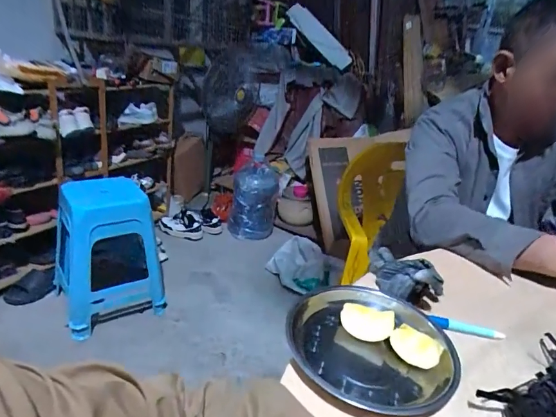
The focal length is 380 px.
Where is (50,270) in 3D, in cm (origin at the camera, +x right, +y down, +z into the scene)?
(-107.5, 29.3, 178.6)

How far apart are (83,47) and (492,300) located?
196.3 cm

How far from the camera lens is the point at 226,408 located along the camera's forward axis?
0.935ft

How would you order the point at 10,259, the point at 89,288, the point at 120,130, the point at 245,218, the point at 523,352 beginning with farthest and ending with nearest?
the point at 245,218 → the point at 120,130 → the point at 10,259 → the point at 89,288 → the point at 523,352

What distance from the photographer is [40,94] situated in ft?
5.003

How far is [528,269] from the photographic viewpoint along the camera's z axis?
624 millimetres

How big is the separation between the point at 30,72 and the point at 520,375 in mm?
1896

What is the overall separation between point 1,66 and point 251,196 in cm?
133.5

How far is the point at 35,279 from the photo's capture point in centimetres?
176.3

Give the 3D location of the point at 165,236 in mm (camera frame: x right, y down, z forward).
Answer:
(-706, 176, 2377)

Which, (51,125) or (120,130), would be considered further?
(120,130)

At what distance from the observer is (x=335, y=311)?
485 mm

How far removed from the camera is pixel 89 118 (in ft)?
5.867

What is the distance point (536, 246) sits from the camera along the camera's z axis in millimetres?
620

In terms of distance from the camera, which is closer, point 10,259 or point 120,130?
point 10,259

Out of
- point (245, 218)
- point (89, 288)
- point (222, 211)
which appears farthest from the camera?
point (222, 211)

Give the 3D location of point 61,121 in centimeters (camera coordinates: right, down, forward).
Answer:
(-94.2, -37.9, 164.5)

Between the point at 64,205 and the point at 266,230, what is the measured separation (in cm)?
135.1

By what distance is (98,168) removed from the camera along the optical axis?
1.855m

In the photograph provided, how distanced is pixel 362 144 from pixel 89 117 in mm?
1569

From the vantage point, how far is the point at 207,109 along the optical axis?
281.8cm

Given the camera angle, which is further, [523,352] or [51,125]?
[51,125]

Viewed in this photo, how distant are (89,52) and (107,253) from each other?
38.57 inches
